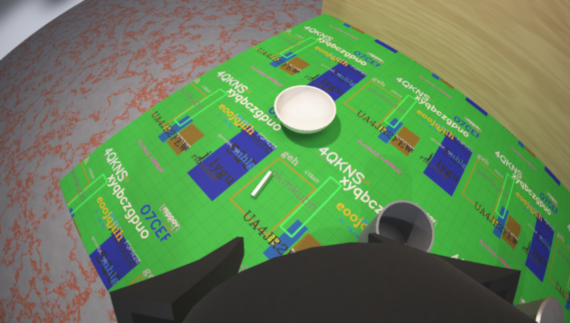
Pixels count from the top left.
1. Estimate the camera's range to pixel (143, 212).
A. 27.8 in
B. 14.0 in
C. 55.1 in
B
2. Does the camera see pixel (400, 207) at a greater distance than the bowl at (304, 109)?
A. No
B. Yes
A
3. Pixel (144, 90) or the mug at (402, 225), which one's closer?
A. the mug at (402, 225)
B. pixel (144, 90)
A
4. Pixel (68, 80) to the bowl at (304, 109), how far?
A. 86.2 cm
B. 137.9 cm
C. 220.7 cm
C
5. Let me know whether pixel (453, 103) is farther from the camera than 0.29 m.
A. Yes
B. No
A
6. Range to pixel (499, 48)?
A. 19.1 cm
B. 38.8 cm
B
